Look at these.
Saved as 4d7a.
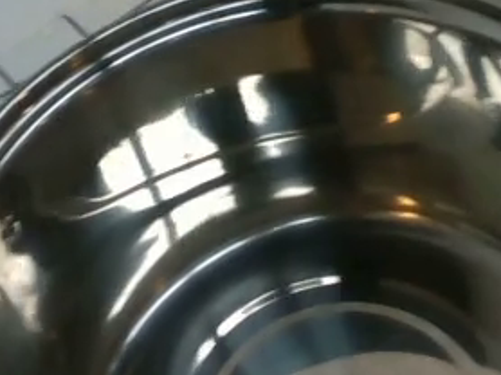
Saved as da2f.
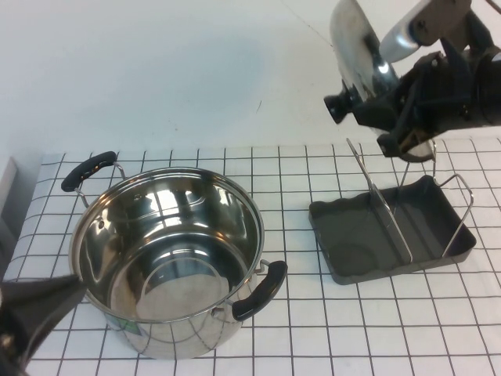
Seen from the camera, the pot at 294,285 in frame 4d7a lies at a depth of 46.9 cm.
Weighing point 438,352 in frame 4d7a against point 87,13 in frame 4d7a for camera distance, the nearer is point 438,352 in frame 4d7a.
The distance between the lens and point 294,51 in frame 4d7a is 41.6 cm.
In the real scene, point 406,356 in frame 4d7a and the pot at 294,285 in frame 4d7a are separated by 5.8 cm, point to point.
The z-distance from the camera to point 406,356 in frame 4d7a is 44.2 cm.
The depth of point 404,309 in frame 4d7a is 45.2 cm.
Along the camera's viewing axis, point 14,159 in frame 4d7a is 39.2 cm out.
